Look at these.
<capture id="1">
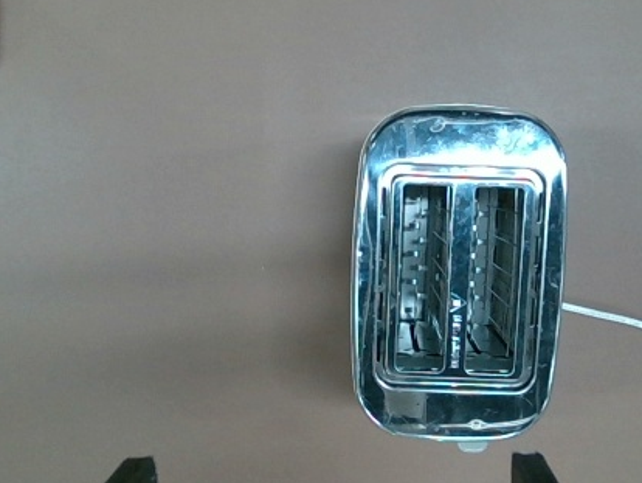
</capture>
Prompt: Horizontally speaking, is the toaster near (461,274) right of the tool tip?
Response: Yep.

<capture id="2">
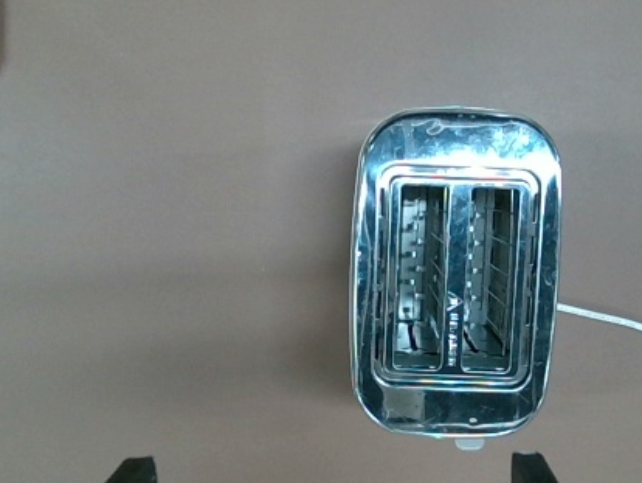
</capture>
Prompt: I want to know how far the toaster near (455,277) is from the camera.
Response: About 46.3 cm.

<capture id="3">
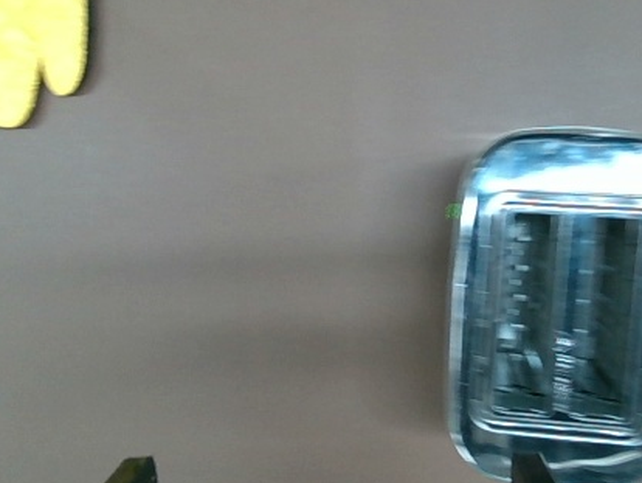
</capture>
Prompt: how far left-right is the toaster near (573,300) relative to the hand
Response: Right by 15.2 cm.

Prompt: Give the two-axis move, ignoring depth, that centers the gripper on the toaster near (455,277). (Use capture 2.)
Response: Right by 7.6 cm and up by 0.1 cm.

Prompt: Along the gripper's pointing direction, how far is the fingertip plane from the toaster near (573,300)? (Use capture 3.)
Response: About 25.5 cm.

